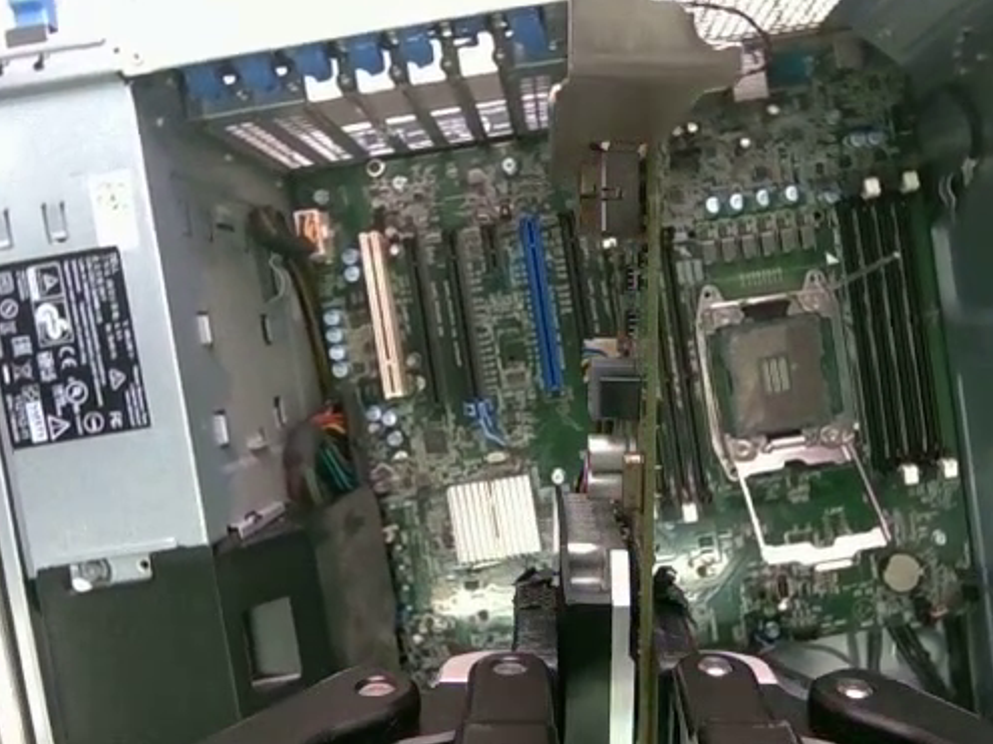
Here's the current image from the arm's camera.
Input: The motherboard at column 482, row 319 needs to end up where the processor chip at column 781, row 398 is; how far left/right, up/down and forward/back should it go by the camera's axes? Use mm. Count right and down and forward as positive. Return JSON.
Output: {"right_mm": 157, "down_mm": 41, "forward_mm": -2}
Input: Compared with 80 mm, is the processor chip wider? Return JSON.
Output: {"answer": false}
